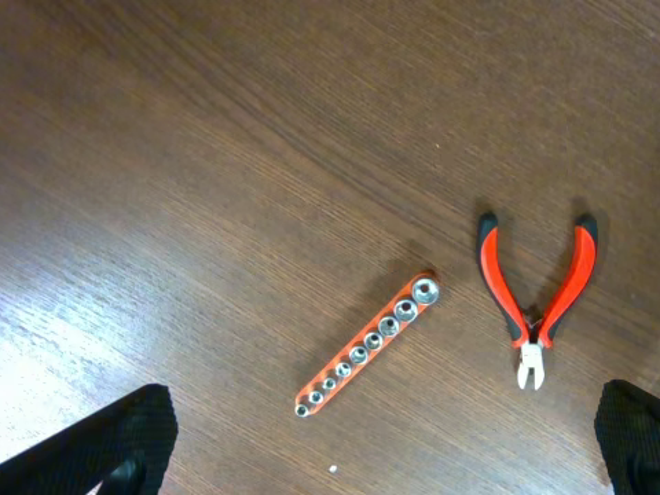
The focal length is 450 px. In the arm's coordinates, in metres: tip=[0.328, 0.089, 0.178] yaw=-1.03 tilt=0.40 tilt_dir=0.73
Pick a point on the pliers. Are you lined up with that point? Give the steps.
Pliers: pixel (532, 332)
Going straight down, the gripper lands at: (410, 285)
Gap right in the picture ≈ 0.075 m
Gap up in the picture ≈ -0.027 m
Picture right, in the arm's axes = (cos(yaw), sin(yaw)) = (cos(-1.03), sin(-1.03)) = (0.515, -0.857)
Picture up, in the arm's axes = (-sin(yaw), cos(yaw)) = (0.857, 0.515)
Move = gap right × picture right + gap up × picture up = 0.075 × (0.515, -0.857) + (-0.027) × (0.857, 0.515) = (0.015, -0.078) m
Target = tip + move = (0.328, 0.089) + (0.015, -0.078) = (0.343, 0.011) m
Distance to move = √(0.015² + (-0.078)²) = 0.079 m
Lined up (within 0.02 m)? 0.079 ≥ 0.02, so no
